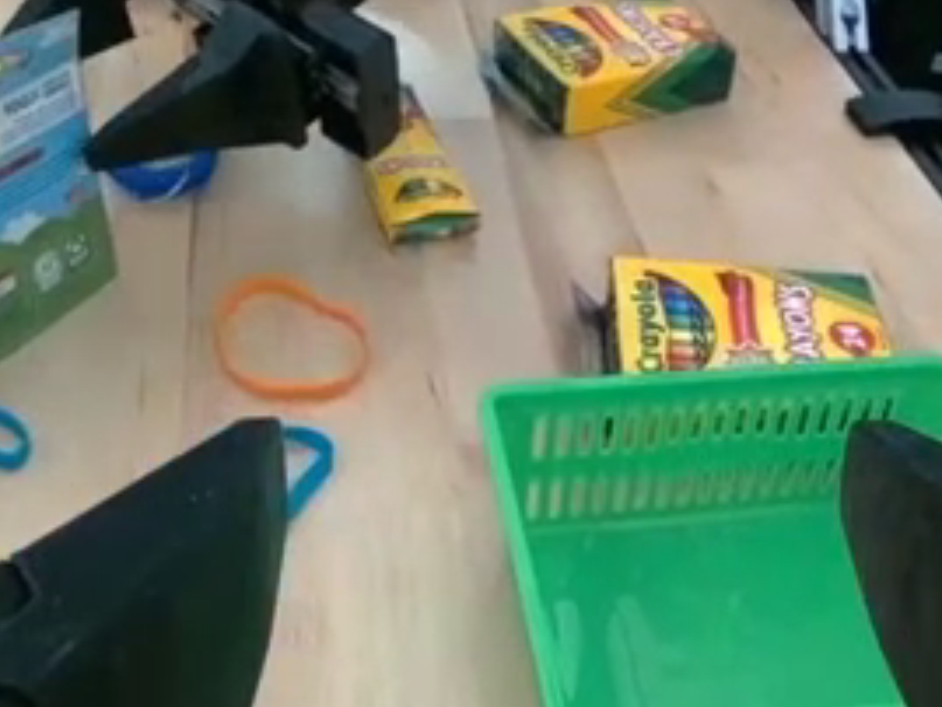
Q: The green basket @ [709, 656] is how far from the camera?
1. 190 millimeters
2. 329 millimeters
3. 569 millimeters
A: 2
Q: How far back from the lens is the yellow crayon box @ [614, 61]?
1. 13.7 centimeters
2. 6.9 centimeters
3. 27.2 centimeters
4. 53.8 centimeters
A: 4
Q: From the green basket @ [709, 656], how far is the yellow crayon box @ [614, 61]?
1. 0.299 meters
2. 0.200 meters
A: 1
